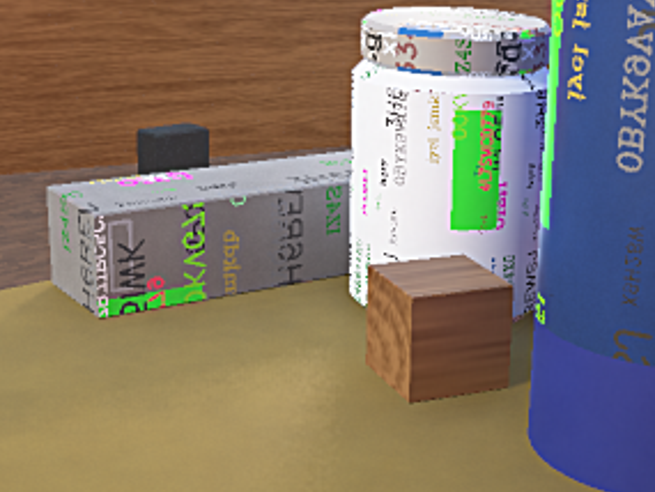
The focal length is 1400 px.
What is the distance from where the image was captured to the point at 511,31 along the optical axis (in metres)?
0.477

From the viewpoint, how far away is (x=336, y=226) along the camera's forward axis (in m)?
0.556

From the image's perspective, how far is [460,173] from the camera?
1.572ft

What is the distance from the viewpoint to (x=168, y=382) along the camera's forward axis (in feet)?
1.503

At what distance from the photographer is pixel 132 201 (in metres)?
0.520

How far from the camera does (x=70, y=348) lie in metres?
0.487

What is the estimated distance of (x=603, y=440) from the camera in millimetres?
379
